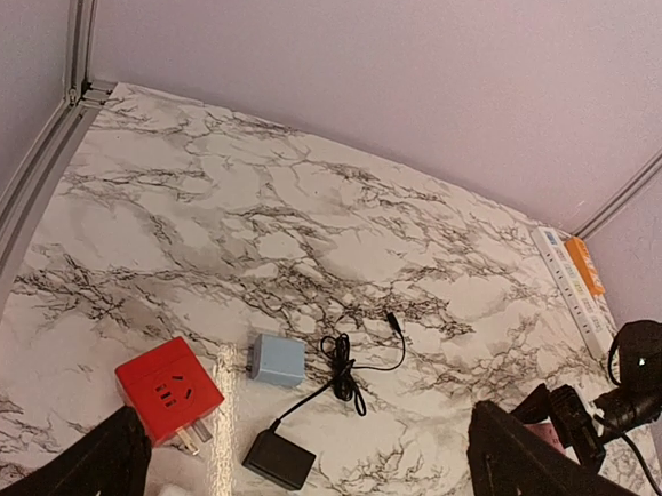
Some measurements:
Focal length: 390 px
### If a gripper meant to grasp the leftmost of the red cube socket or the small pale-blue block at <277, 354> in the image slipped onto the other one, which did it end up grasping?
the small pale-blue block

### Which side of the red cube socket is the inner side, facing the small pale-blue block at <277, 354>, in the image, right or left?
right

